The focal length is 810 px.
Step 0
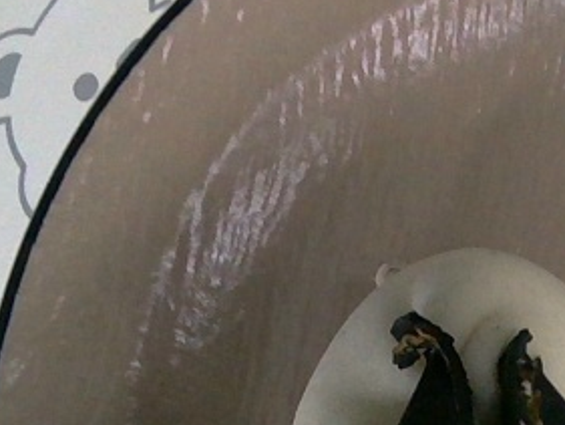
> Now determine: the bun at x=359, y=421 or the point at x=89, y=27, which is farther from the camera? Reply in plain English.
The point at x=89, y=27, I'd say.
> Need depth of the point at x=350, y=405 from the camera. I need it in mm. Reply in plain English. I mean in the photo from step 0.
The depth is 104mm.
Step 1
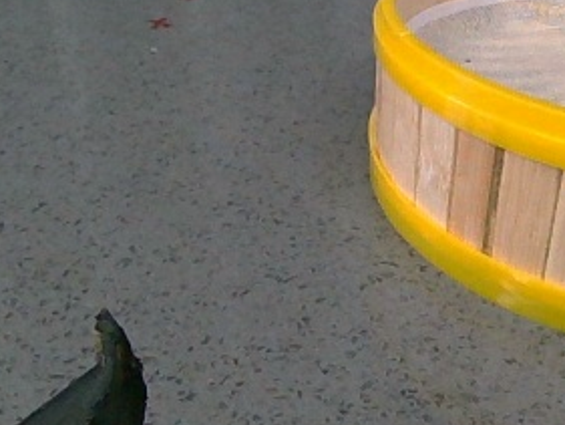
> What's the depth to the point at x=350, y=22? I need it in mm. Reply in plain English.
I'd estimate 451mm.
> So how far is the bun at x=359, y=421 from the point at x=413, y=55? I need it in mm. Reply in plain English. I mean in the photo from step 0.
My estimate is 91mm.
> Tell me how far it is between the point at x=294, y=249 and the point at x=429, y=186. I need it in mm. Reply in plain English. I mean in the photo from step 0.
Looks like 32mm.
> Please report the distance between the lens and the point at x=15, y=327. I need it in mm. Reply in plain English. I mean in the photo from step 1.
That's 240mm.
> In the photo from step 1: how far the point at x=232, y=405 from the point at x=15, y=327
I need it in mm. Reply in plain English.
Looks like 71mm.
